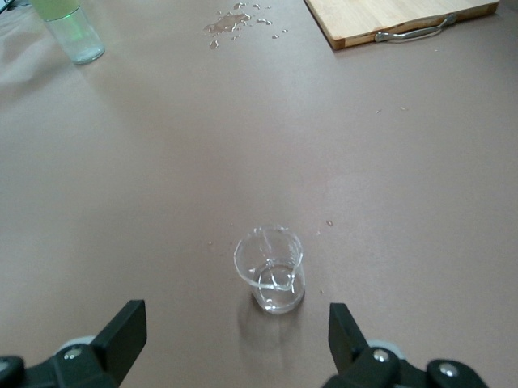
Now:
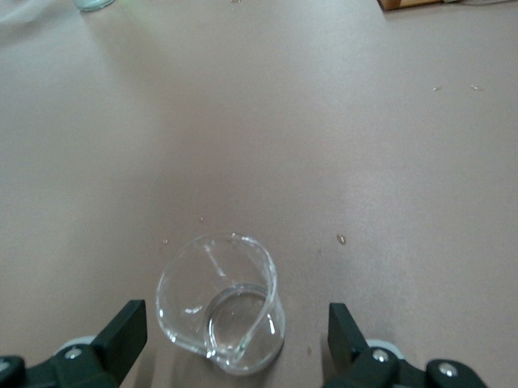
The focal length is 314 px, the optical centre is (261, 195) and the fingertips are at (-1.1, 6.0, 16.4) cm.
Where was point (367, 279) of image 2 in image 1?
[349, 244]
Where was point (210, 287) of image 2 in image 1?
[261, 257]
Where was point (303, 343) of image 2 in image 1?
[316, 288]
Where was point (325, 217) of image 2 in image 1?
[316, 210]
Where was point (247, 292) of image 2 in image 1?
[277, 264]
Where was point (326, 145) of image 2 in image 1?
[308, 160]
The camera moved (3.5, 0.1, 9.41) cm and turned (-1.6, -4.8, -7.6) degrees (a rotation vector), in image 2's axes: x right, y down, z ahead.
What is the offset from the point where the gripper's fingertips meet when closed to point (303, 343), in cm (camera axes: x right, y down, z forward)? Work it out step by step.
Same point in image 1: (316, 288)
Lens distortion: small
With the camera's turn undone = (316, 288) rotated by (1.6, 4.8, 7.6) degrees = (331, 288)
Parallax in y = 288 - 343 = -55 px
Pixels from centre = 288 - 195 = 93 px
Depth = (focal length × move down - pixels from centre × move ahead) / parallax = (314 × 0.1 - 93 × 9.41) / (-55) = (31.4 - 875.13) / (-55) = -843.73 / (-55) = 15.3 cm
Right of the camera = (x - centre x) × depth / focal length = (303 - 261) × 15.3 / 314 = 2.0 cm
Down from the camera = (y - centre y) × depth / focal length = (343 - 195) × 15.3 / 314 = 7.2 cm
From the fingertips = (right, down, depth) - fingertips = (2.0, 7.2, 15.3) - (-1.1, 6.0, 16.4) = (3.1, 1.2, -1.1) cm
Would closing now pinch that exact spot? maybe
